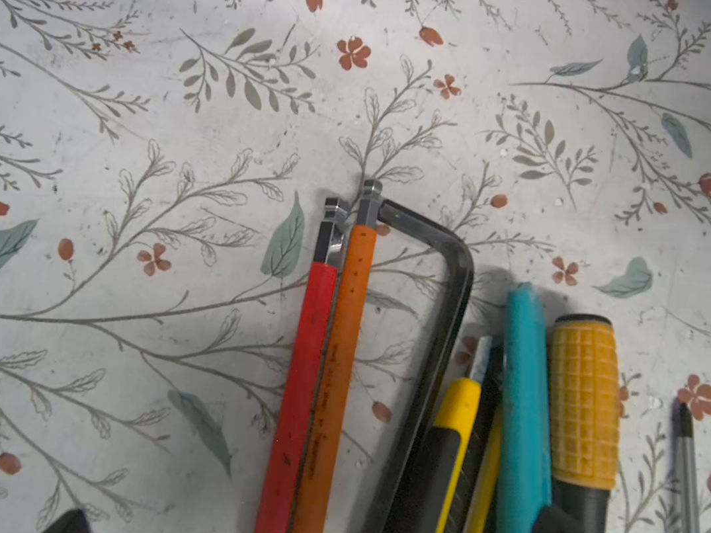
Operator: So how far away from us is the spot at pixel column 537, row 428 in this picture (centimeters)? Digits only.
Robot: 16.0
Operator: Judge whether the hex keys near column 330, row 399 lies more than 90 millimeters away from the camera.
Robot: Yes.
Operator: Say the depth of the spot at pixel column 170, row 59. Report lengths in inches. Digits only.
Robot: 7.5
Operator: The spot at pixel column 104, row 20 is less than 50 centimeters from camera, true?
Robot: Yes.
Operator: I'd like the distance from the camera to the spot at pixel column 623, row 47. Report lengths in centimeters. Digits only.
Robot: 24.1
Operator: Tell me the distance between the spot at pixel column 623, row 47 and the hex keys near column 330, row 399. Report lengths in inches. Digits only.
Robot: 8.6
